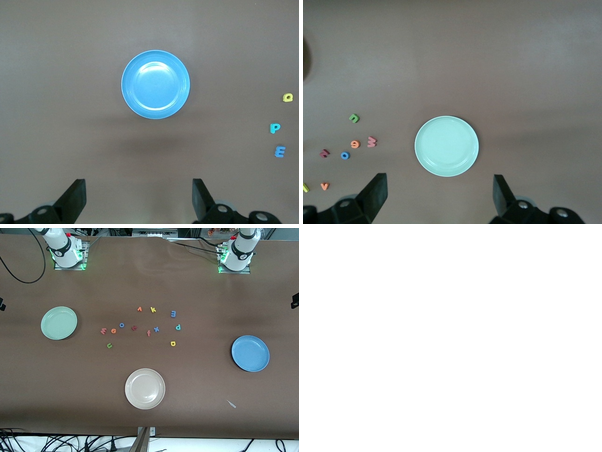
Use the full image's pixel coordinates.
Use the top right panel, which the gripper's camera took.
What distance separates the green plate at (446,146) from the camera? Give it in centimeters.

Roughly 57.6 cm from the viewpoint.

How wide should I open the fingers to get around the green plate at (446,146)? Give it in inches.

Somewhere near 7.8 in.

